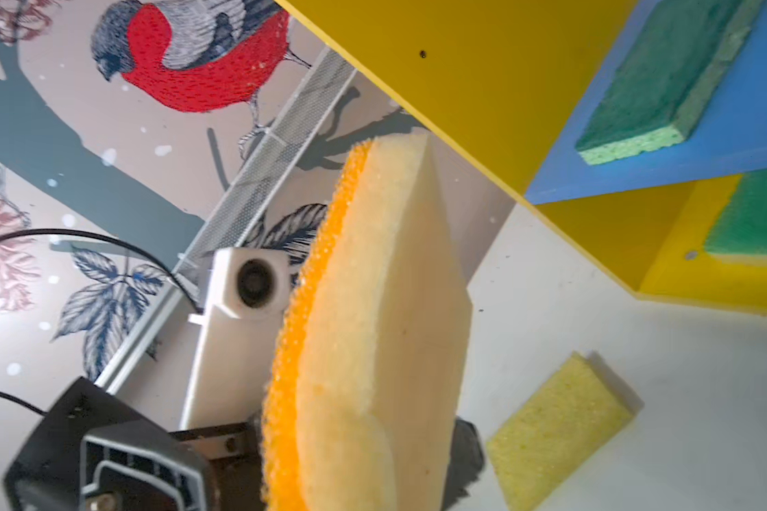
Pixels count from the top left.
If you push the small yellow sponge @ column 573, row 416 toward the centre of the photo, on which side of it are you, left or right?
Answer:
right
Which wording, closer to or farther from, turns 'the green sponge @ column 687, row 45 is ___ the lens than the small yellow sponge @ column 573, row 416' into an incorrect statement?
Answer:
farther from
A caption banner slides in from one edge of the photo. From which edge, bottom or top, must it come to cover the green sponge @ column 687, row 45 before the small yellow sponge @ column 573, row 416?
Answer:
top
